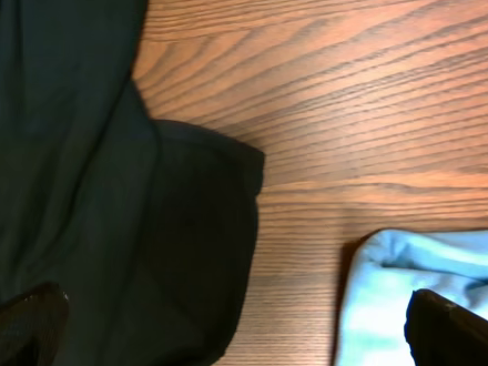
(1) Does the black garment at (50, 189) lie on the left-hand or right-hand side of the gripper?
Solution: left
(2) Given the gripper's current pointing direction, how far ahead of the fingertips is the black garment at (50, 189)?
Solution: ~17.6 cm
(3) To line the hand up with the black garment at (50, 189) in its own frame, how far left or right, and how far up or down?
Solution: left by 14.6 cm, down by 6.1 cm
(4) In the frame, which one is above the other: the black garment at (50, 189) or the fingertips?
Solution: the black garment at (50, 189)
